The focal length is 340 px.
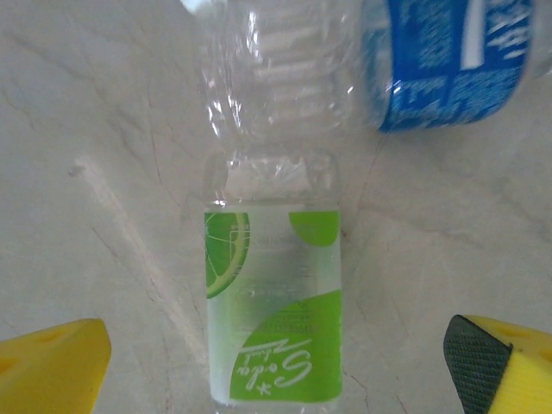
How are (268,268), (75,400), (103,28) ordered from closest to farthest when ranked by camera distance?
1. (75,400)
2. (268,268)
3. (103,28)

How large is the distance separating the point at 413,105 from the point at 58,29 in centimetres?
20.4

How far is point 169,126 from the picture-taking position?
7.44 inches

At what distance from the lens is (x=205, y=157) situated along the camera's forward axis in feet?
0.611

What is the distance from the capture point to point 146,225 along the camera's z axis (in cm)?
19.0

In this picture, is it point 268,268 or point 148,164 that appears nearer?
point 268,268

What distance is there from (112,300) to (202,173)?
89mm

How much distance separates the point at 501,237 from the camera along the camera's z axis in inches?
6.63

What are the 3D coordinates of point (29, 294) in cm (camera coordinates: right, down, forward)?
(-14.4, 5.1, 19.9)

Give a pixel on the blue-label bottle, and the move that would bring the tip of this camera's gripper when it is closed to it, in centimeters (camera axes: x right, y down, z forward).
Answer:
(448, 60), offset (5.9, -8.5, 2.1)

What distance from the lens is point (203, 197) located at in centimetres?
18.6

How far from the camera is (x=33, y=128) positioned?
0.199 metres

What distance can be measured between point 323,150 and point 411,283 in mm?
82

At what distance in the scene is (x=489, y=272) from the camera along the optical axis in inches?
6.66

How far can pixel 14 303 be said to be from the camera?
20.1 centimetres

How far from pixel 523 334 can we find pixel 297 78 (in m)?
0.149

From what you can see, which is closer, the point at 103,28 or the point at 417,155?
the point at 417,155

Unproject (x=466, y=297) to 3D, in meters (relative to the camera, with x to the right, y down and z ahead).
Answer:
(0.099, 0.045, 0.171)
